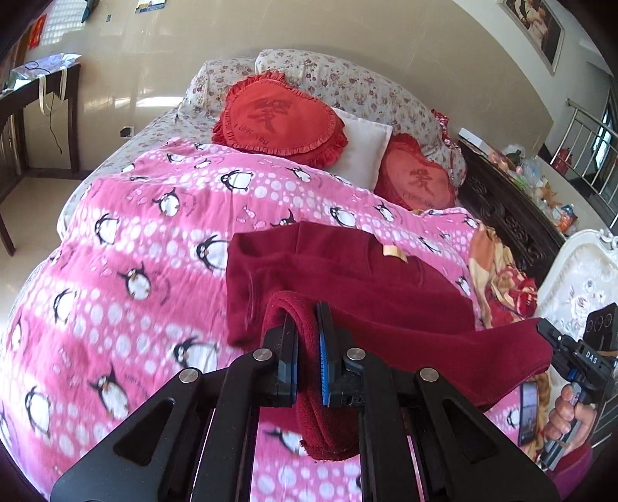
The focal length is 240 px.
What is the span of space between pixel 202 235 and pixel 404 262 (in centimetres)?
31.2

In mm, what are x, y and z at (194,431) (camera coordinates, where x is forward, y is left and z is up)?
(51, 34, -54)

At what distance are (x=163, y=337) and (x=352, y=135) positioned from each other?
79.0cm

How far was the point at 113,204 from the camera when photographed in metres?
0.274

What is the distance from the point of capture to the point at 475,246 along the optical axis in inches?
20.22

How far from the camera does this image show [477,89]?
94.5 cm

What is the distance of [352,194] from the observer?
1.561 ft

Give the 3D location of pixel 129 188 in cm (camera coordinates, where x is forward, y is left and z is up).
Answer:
(29.6, 28.4, 10.3)

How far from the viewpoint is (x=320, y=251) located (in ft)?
1.064

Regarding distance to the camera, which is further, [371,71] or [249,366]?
[371,71]

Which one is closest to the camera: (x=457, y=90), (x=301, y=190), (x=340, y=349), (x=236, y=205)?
(x=340, y=349)

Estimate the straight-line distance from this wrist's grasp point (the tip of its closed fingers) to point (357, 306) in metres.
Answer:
0.172

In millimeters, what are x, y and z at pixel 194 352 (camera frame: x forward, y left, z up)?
(224, 122, -109)

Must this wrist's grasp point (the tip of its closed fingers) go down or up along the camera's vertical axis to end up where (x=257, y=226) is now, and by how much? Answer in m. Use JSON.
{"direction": "up", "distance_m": 0.072}

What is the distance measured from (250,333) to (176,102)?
1.289m

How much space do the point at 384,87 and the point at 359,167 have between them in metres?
0.413

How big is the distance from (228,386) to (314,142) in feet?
2.286

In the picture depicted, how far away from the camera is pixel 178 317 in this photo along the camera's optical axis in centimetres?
23.7

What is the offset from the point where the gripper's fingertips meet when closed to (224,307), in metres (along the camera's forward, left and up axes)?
(0.142, 0.098, -0.033)

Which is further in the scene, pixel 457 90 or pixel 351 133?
pixel 457 90

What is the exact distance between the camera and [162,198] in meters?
0.307

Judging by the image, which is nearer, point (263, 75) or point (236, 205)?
point (236, 205)

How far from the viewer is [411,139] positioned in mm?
886

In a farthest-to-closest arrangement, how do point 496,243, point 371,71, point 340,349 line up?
point 371,71 > point 496,243 > point 340,349

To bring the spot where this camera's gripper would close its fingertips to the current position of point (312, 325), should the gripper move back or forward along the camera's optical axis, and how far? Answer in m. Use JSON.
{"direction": "back", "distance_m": 0.033}

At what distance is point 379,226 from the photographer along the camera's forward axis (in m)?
0.421

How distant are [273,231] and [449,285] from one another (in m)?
0.317
